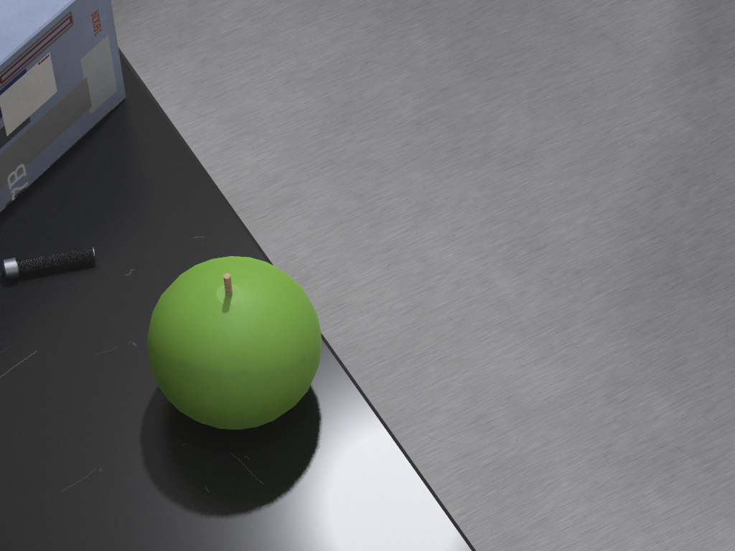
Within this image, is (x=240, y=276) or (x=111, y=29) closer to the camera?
(x=240, y=276)

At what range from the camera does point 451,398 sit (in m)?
1.84

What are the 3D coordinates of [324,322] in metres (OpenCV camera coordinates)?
(-0.037, 0.040, 1.896)

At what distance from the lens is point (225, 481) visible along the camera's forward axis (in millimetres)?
797

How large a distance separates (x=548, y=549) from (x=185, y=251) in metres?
0.94

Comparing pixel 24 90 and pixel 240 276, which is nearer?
pixel 240 276

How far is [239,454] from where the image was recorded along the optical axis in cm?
80.4

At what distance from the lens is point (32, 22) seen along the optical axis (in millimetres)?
841

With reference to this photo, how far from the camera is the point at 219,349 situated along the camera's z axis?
76.9 cm

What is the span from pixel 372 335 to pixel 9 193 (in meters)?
1.02

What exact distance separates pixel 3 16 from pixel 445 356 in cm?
106.1

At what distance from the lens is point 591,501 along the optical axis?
1780 millimetres

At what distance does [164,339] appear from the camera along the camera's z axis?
2.555 ft

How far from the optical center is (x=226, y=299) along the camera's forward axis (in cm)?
77.5

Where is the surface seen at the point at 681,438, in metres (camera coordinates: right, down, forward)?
(0.257, 0.134, 1.815)

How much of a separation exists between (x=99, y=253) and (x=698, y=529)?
0.99m

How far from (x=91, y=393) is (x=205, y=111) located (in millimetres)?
1244

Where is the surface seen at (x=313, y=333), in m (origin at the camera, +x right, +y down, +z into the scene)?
(-0.019, 0.021, 0.787)

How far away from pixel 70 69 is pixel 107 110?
0.04 metres

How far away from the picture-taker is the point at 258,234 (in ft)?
6.42
